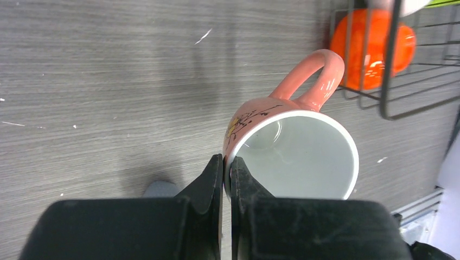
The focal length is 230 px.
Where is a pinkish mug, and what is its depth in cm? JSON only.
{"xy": [294, 146], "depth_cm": 18.2}
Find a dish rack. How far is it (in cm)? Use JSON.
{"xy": [425, 70], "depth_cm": 46.7}
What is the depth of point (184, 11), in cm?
24.1
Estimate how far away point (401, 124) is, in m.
0.483
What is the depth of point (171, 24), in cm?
23.9
